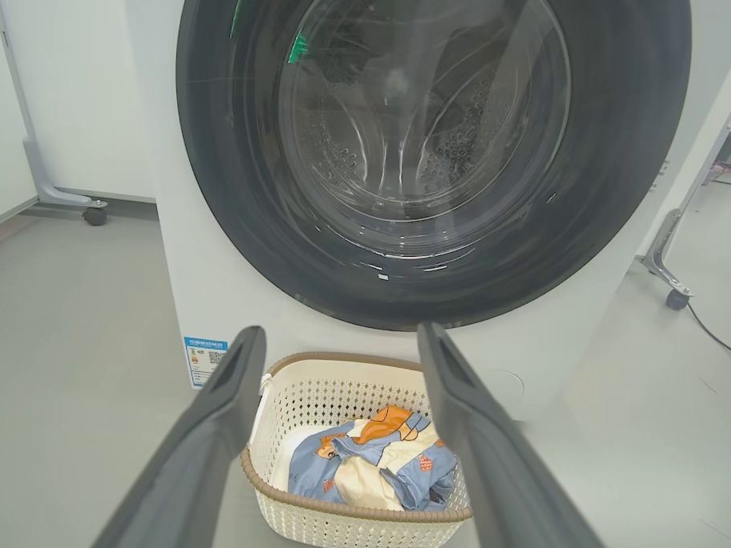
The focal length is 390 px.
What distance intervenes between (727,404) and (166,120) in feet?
3.621

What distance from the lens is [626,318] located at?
3.386 feet

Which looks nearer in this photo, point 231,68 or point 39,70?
point 231,68

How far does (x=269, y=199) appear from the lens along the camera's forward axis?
1.426ft

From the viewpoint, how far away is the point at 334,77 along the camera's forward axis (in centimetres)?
41.9

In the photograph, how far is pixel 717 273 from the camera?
137.1 centimetres

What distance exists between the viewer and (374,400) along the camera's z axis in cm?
58.2

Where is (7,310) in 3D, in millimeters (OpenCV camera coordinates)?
(-733, 74, 734)

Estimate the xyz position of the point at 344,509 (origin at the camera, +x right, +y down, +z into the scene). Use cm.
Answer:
(-2.0, 23.3, 37.4)

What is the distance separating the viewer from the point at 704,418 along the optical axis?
2.482ft

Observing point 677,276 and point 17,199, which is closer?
point 17,199

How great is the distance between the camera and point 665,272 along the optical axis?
1161 millimetres

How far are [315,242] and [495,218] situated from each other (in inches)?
8.41

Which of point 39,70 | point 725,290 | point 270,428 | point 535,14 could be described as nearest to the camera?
point 535,14

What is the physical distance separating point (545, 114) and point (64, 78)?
3.641 ft

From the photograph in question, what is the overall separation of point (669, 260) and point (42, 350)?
181.6cm

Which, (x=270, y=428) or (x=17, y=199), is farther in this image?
(x=17, y=199)

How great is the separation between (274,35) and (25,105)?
1.017m

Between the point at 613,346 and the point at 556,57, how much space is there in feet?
2.481

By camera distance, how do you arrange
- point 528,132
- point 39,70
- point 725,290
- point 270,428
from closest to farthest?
point 528,132, point 270,428, point 39,70, point 725,290

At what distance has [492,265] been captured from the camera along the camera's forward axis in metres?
0.472

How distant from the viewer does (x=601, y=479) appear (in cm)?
61.0

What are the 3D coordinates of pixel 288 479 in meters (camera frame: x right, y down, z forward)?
(-0.102, 0.277, 0.508)
